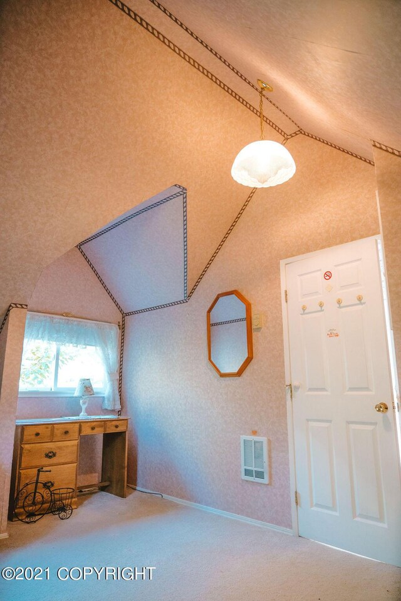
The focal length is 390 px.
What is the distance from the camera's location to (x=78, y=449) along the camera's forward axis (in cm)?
373

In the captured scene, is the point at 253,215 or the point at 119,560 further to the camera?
the point at 253,215

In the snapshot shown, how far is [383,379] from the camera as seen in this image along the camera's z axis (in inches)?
104

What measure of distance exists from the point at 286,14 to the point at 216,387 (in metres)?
3.02

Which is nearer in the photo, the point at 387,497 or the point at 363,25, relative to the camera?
the point at 363,25

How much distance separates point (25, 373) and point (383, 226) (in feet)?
12.0

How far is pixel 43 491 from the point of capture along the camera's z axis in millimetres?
3455

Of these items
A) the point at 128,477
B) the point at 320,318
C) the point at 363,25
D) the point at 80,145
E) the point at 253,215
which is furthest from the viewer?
the point at 128,477

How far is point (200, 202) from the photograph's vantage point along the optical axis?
11.7 ft

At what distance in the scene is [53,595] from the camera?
209 centimetres

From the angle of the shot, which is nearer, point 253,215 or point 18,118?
point 18,118

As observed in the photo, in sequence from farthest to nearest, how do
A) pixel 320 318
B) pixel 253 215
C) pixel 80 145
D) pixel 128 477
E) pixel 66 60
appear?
pixel 128 477 → pixel 253 215 → pixel 320 318 → pixel 80 145 → pixel 66 60

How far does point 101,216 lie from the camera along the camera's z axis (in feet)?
10.2

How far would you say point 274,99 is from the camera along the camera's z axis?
2705mm

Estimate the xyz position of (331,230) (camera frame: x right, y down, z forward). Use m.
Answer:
(1.05, -0.57, 3.11)

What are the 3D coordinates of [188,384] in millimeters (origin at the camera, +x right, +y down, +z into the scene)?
(-128, 881, 4031)

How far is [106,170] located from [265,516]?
3.01 meters

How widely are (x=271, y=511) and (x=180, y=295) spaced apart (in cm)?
224

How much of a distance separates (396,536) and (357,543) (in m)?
0.29

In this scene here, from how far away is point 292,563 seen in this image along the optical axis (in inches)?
97.8

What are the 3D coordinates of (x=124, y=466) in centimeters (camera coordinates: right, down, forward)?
(-79, 174, 404)

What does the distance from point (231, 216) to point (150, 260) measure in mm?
1015

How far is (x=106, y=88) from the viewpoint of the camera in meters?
2.39
